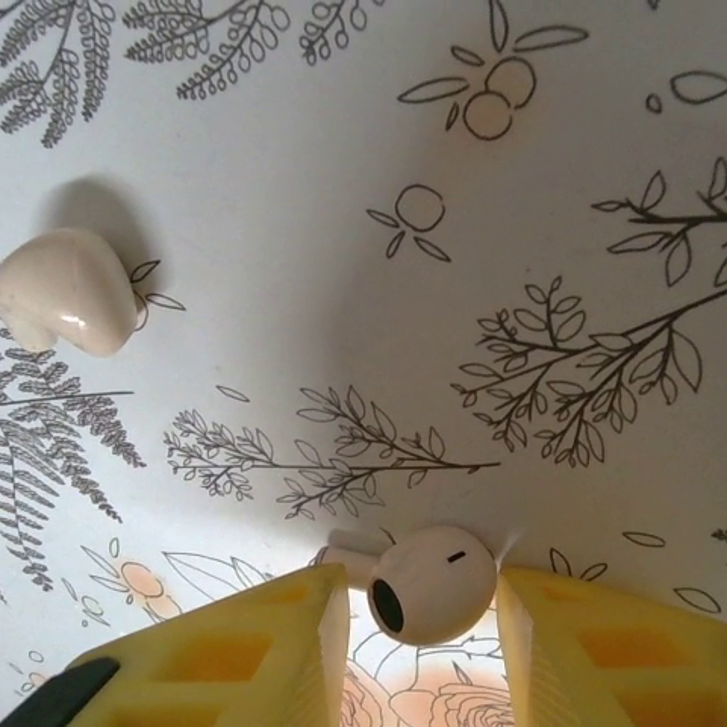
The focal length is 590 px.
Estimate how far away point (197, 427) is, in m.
0.099
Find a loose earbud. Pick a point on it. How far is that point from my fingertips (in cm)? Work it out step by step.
Where the fingertips would meet: at (425, 588), depth ≈ 9.3 cm
Loose earbud: at (65, 293), depth ≈ 7.7 cm
Ahead = object depth - fingertip depth = 7.7 - 9.3 = -1.6 cm
Right of the fingertips ≈ -4.7 cm
Down from the fingertips ≈ -4.5 cm
Straight-line distance = √(ahead² + right² + down²) = √((-1.6)² + (-4.7)² + (-4.5)²) = 6.7 cm
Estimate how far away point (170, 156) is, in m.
0.077
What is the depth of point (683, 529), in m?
0.077
